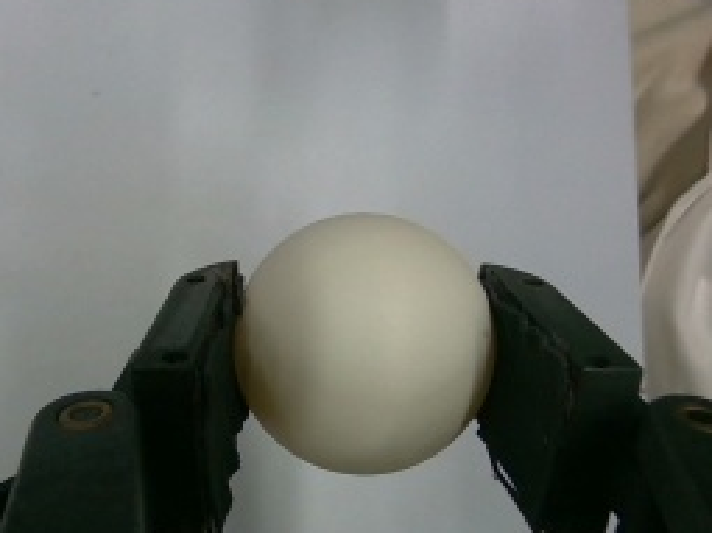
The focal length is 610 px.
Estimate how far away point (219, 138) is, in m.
0.213
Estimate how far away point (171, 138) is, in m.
0.212
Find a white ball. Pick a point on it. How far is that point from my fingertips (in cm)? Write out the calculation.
Where the fingertips would meet: at (353, 333), depth ≈ 11.4 cm
White ball: at (364, 333), depth ≈ 7.1 cm
Ahead = object depth − fingertip depth = 7.1 − 11.4 = -4.3 cm
Right of the fingertips ≈ -0.2 cm
Down from the fingertips ≈ -0.3 cm
Straight-line distance = √(ahead² + right² + down²) = √((-4.3)² + (-0.2)² + (-0.3)²) = 4.3 cm
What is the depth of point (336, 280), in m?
0.074
